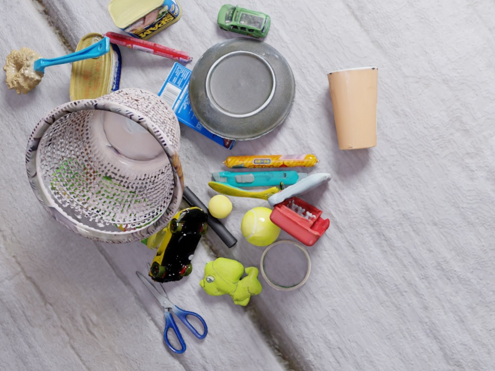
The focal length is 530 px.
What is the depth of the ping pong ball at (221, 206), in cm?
89.6
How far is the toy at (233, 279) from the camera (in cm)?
90.3
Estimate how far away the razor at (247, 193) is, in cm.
88.6
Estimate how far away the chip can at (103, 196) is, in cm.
91.8
